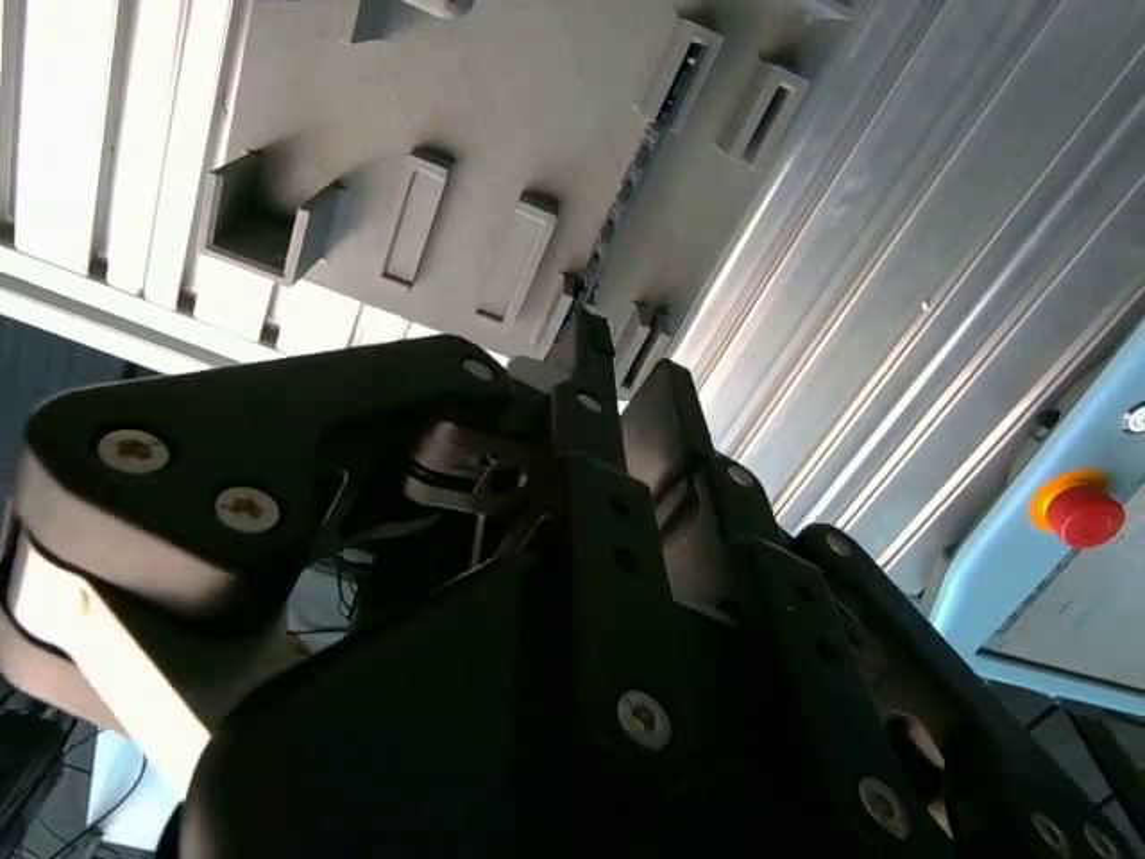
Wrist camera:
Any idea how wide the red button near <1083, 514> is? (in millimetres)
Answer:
~29 millimetres.
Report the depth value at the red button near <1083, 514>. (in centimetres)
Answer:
~31.9 centimetres.
